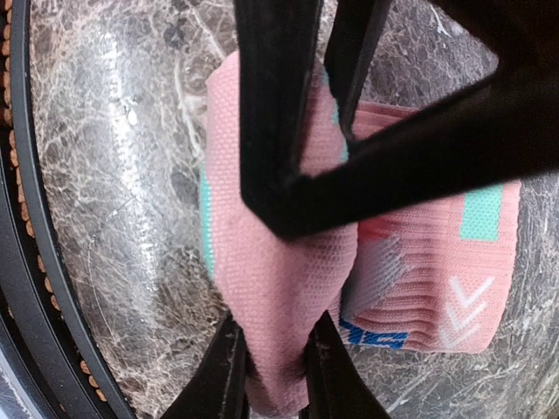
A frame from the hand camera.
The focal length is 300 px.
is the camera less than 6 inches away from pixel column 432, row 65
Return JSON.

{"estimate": true}

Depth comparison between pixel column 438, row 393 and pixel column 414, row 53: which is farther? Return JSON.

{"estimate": "pixel column 438, row 393"}

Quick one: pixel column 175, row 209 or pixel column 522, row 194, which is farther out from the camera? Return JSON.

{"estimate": "pixel column 522, row 194"}

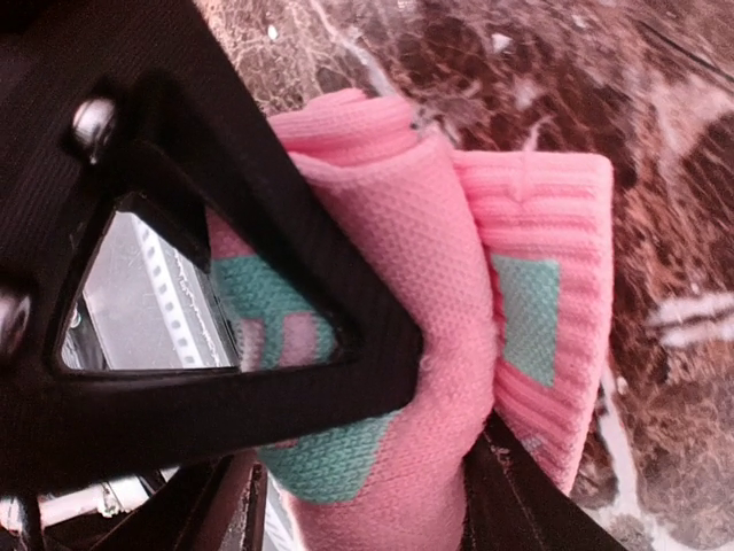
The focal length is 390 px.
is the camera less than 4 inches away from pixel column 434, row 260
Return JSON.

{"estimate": true}

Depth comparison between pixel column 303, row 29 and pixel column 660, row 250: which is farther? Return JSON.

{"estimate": "pixel column 303, row 29"}

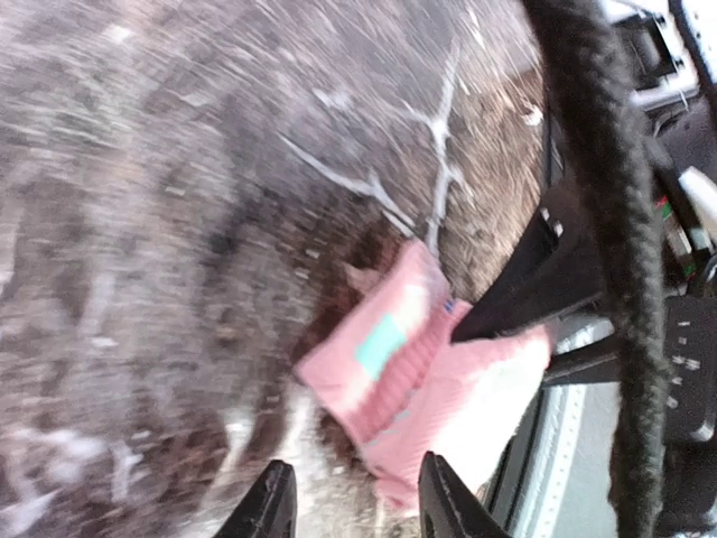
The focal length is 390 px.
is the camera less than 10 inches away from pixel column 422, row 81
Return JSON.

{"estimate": true}

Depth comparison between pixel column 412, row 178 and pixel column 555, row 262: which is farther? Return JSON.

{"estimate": "pixel column 412, row 178"}

